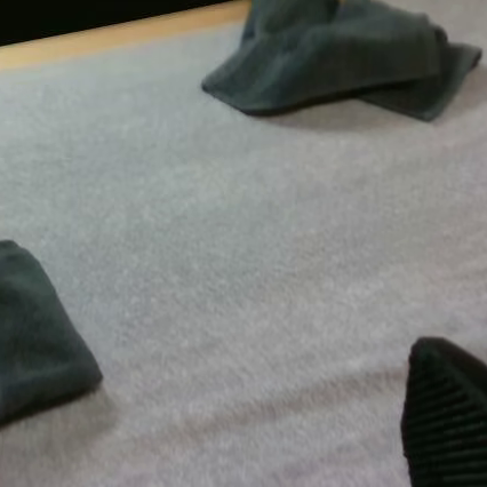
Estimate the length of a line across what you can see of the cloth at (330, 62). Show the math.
Actual span ≈ 24.2 cm
Endpoints: (244, 31), (447, 104)
Span in pixels = √((447 − 244)² + (104 − 31)²) = 216 px
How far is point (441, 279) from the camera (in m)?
0.531
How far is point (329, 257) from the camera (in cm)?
55.5
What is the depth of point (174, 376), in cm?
48.3
